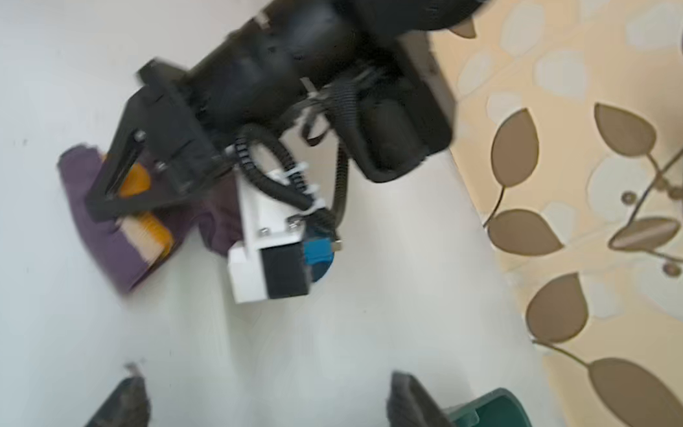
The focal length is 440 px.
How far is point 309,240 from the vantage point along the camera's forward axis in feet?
0.830

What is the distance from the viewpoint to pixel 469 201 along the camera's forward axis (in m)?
0.716

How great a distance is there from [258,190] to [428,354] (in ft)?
1.036

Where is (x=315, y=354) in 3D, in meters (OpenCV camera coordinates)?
(-0.025, 0.107, 0.377)

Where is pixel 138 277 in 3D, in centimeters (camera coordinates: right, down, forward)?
(-13.1, 3.9, 27.1)

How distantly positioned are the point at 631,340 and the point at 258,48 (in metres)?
0.618

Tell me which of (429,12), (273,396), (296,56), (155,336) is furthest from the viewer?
(273,396)

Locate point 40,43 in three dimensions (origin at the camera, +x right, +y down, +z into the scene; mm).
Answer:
(-230, -121, 288)

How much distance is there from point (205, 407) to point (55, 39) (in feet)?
0.918

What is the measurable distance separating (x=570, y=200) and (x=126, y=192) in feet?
2.024

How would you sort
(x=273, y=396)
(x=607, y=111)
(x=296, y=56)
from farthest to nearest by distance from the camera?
(x=607, y=111) → (x=273, y=396) → (x=296, y=56)

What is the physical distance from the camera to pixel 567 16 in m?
0.681

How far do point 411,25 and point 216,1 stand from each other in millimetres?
344

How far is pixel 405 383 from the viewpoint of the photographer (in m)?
0.100

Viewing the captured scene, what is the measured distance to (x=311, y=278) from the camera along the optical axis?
0.262 meters

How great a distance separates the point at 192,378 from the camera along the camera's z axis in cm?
29.2

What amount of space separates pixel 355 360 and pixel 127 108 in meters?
0.283

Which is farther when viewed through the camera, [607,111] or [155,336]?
[607,111]

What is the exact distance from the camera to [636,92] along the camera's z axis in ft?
2.070

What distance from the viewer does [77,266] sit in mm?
259

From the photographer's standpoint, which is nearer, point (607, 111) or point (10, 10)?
point (10, 10)

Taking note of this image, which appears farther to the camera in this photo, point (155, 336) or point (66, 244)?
point (155, 336)

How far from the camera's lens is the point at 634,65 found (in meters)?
0.631
